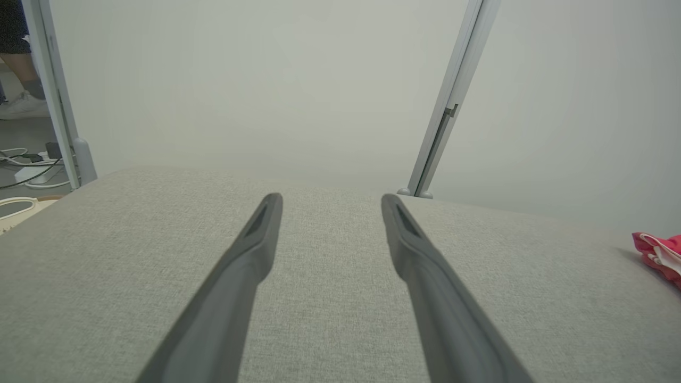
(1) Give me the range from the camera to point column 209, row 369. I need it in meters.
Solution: 0.052 m
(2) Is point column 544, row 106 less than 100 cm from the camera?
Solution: yes
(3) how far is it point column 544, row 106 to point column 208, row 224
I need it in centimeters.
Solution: 82.7 cm
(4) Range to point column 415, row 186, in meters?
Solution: 0.804 m
